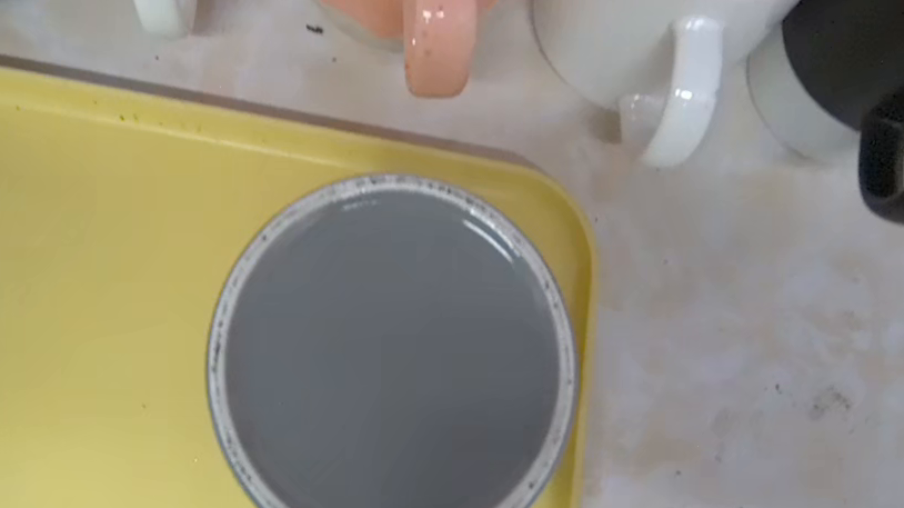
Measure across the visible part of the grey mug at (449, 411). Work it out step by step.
True span ~ 7.0 cm
Edges: (249, 496), (575, 358)
Span in pixels = sqrt((575 - 249)**2 + (496 - 358)**2) = 354 px
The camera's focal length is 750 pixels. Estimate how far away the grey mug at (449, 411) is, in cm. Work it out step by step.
Distance from the camera = focal length * true span / span in pixels = 750 * 7.0 / 354 = 14.8 cm
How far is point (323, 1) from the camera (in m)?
0.27
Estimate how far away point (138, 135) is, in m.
0.28
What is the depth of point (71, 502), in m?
0.25
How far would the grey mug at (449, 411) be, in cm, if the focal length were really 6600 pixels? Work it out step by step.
Distance from the camera = focal length * true span / span in pixels = 6600 * 7.0 / 354 = 130.5 cm
